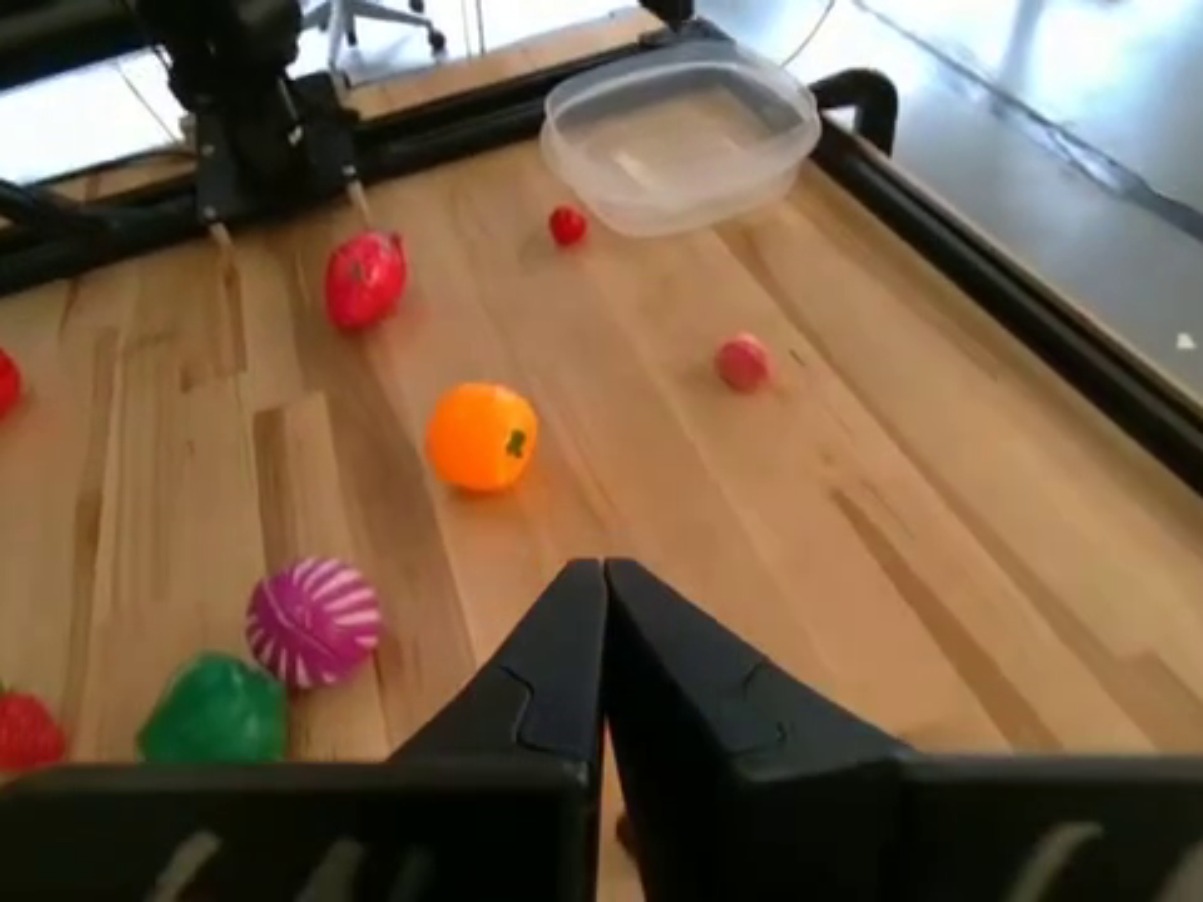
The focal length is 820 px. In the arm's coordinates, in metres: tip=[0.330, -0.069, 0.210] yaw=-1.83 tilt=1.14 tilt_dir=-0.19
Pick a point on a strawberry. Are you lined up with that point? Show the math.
Strawberry: pixel (1, 730)
Where the gripper would land if it went straight down: below the picture
Error right in the picture ≈ -0.264 m
Error up in the picture ≈ 0.090 m
Picture right, in the arm's axes = (cos(yaw), sin(yaw)) = (cos(-1.83), sin(-1.83)) = (-0.256, -0.967)
Picture up, in the arm's axes = (-sin(yaw), cos(yaw)) = (0.967, -0.256)
Move = error right × picture right + error up × picture up = -0.264 × (-0.256, -0.967) + 0.090 × (0.967, -0.256) = (0.155, 0.232) m
Target = tip + move = (0.330, -0.069) + (0.155, 0.232) = (0.485, 0.163) m
Length of the move = √(0.155² + 0.232²) = 0.279 m
Lined up (within 0.02 m)? 0.279 ≥ 0.02, so no
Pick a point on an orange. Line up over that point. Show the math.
Orange: pixel (484, 422)
Where the gripper would land if it went straight down: below the picture
Error right in the picture ≈ -0.062 m
Error up in the picture ≈ 0.222 m
Picture right, in the arm's axes = (cos(yaw), sin(yaw)) = (cos(-1.83), sin(-1.83)) = (-0.256, -0.967)
Picture up, in the arm's axes = (-sin(yaw), cos(yaw)) = (0.967, -0.256)
Move = error right × picture right + error up × picture up = -0.062 × (-0.256, -0.967) + 0.222 × (0.967, -0.256) = (0.231, 0.003) m
Target = tip + move = (0.330, -0.069) + (0.231, 0.003) = (0.561, -0.066) m
Length of the move = √(0.231² + 0.003²) = 0.231 m
Lined up before the move (within 0.02 m)? 0.231 ≥ 0.02, so no
